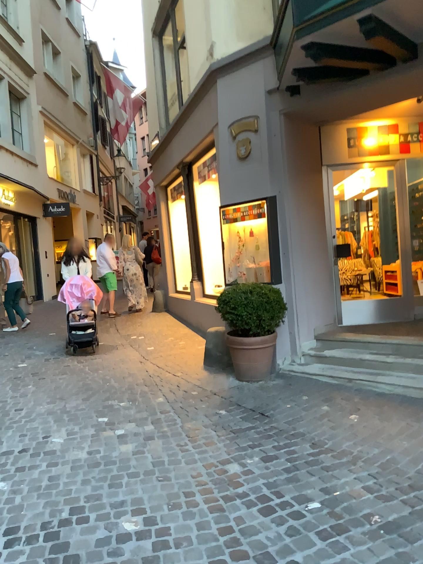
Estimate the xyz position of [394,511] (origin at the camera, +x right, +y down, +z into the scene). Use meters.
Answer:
(0.94, 1.21, 2.40)

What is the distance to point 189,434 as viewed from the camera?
354cm

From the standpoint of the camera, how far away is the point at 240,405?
4129mm

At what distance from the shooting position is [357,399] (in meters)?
4.13

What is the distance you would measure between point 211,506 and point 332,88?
383 centimetres

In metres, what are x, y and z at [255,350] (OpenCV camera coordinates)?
(0.45, 0.75, 4.73)

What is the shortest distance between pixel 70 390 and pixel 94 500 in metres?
2.23

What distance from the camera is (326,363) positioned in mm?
4910

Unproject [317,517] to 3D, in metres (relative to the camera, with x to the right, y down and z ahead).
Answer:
(0.54, 1.23, 2.38)

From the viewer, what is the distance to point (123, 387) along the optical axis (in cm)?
477

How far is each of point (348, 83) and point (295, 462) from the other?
11.2ft

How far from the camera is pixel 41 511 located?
99.9 inches

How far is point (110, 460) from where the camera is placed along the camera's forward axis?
3117 mm

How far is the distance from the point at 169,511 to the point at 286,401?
1.91 m

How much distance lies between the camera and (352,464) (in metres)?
2.92

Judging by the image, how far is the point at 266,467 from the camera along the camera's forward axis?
9.66 ft

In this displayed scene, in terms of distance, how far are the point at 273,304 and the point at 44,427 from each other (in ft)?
7.82
